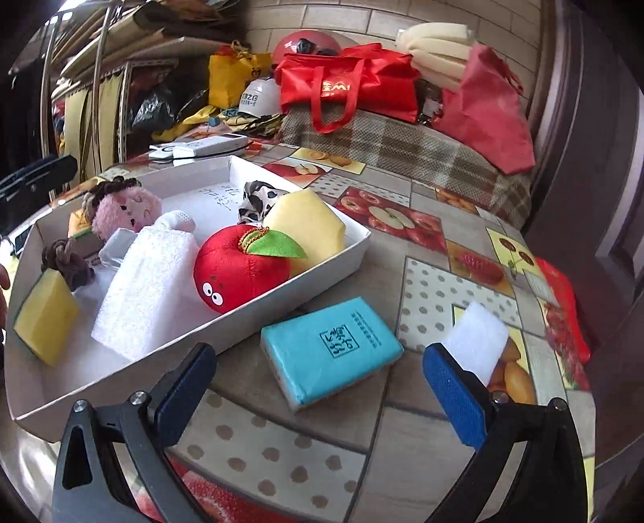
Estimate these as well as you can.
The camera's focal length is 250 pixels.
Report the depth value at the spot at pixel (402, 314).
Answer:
About 202 millimetres.
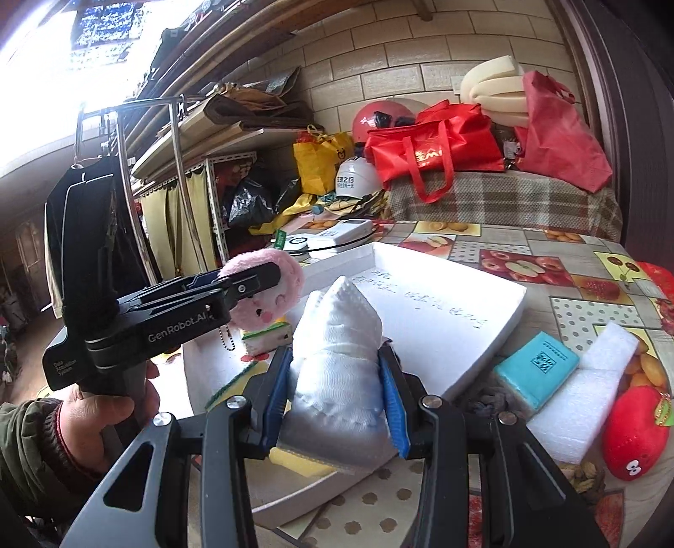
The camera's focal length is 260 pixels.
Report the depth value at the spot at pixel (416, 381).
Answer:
About 94 millimetres.
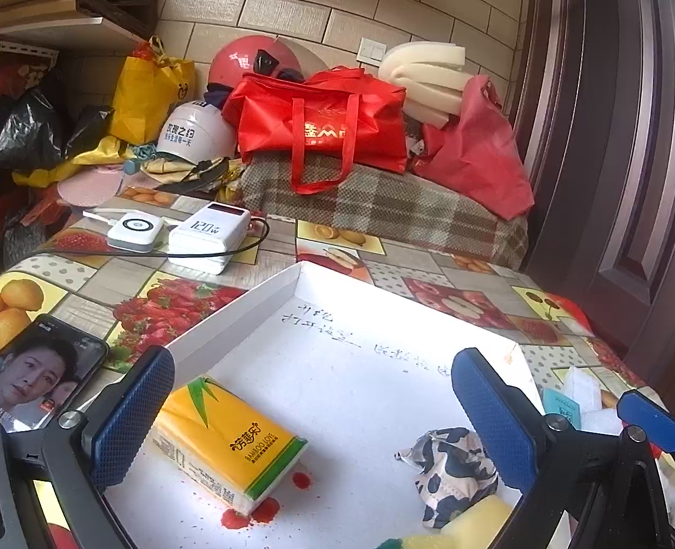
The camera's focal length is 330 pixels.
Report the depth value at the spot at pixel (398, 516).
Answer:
About 151 millimetres.
